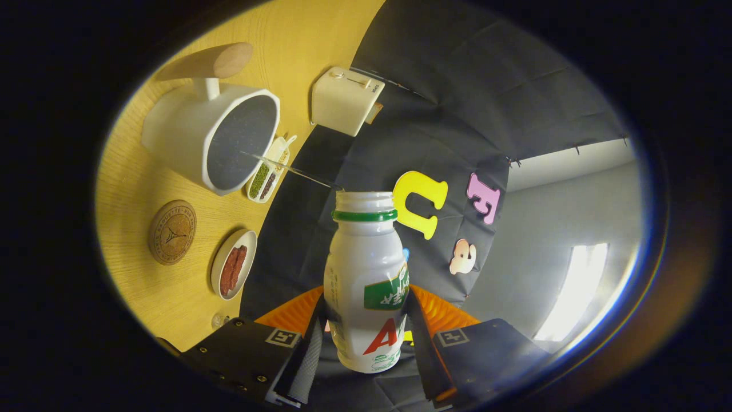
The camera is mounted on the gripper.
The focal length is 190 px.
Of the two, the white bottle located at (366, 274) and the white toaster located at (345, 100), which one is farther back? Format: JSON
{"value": "white toaster"}
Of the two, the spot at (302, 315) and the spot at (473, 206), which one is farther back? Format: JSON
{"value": "spot at (473, 206)"}
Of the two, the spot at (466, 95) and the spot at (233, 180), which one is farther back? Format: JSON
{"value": "spot at (466, 95)"}
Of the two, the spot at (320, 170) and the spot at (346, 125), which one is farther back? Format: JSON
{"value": "spot at (320, 170)"}
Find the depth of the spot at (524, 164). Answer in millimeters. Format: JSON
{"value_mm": 1083}
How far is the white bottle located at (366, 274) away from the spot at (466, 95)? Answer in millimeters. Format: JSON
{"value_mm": 1088}
